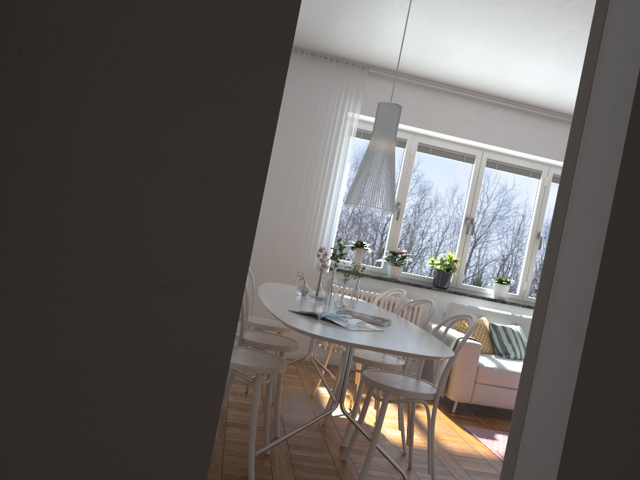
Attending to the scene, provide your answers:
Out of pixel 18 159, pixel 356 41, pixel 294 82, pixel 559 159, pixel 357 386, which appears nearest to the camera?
pixel 18 159

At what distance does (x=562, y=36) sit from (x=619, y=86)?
3.70 metres

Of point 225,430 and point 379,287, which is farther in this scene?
point 379,287

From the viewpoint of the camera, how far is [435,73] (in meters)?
5.30

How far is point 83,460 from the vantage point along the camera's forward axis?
657 millimetres

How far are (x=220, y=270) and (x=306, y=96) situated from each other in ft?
16.0

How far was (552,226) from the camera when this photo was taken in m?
0.86

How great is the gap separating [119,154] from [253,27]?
22 centimetres

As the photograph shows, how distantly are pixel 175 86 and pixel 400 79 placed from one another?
203 inches

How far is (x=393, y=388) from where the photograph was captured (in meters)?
2.70

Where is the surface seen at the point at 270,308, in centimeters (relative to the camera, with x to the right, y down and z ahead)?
(-24, 33, 272)

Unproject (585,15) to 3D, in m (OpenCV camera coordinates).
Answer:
(1.71, -1.45, 3.65)

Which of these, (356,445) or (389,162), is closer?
(389,162)

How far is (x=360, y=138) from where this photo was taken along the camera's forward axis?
5742 millimetres

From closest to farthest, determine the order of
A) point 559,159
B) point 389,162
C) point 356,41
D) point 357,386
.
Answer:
point 389,162 → point 357,386 → point 356,41 → point 559,159

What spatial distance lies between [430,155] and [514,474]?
5.24 meters

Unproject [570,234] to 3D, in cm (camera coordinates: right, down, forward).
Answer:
(37, -1, 82)

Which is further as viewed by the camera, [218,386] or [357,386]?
[357,386]

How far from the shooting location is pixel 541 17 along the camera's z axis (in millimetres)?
3797

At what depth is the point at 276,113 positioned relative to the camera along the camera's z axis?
68 centimetres

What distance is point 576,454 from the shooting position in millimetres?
744

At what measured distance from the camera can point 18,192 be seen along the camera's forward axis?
2.11ft

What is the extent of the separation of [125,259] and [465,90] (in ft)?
17.8
